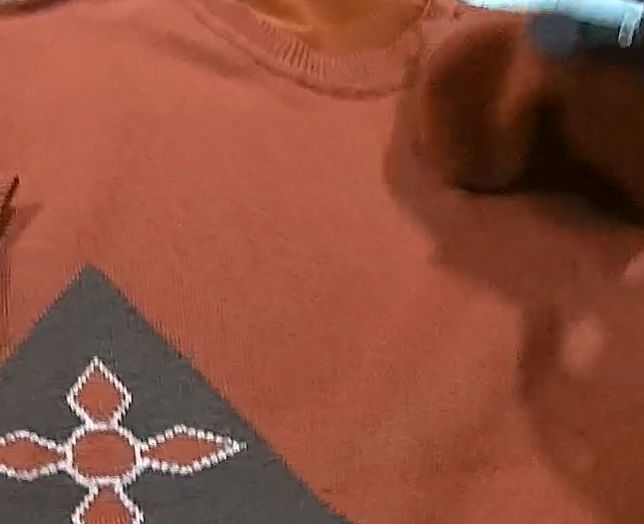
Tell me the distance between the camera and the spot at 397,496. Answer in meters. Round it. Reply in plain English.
0.17 meters or so.
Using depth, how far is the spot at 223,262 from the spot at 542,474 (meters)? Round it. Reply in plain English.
I'd say 0.13 meters.
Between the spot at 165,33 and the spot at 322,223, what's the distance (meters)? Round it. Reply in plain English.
Close to 0.14 meters.
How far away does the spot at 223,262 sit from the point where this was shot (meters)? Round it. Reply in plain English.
It's 0.21 meters away.
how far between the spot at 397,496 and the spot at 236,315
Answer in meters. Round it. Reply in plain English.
Around 0.08 meters, point to point.
